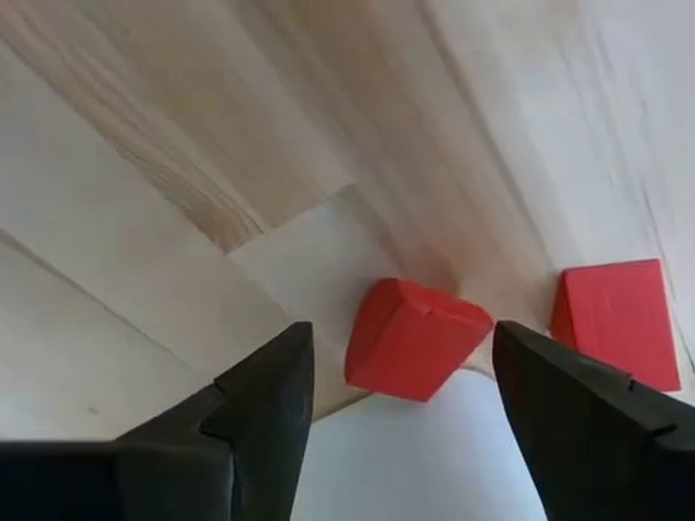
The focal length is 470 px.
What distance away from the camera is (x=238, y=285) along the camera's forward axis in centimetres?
13.8

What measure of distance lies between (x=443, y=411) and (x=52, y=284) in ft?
0.407

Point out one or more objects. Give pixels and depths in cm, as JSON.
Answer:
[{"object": "small red block", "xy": [411, 337], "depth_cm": 12.3}]

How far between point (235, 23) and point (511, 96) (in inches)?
2.35

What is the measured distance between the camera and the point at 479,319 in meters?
0.123

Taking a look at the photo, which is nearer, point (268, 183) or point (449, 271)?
point (268, 183)

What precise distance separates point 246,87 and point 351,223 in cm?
4.2

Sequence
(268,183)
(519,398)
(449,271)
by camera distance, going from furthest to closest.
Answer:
1. (449,271)
2. (268,183)
3. (519,398)

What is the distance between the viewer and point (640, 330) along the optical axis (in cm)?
13.3

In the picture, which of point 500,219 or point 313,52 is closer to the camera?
point 313,52

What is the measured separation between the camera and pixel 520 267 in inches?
5.32

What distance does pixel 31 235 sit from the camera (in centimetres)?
12.5

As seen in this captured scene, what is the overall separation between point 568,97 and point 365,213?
5.4 centimetres

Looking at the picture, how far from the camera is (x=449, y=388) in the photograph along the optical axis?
0.158 meters

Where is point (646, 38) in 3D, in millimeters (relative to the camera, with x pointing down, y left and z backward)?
(-46, -62, -94)

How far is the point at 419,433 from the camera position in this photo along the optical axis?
15.0 centimetres

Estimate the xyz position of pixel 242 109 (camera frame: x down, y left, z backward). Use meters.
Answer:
(-0.033, 0.023, -0.104)

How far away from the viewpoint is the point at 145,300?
0.141 metres
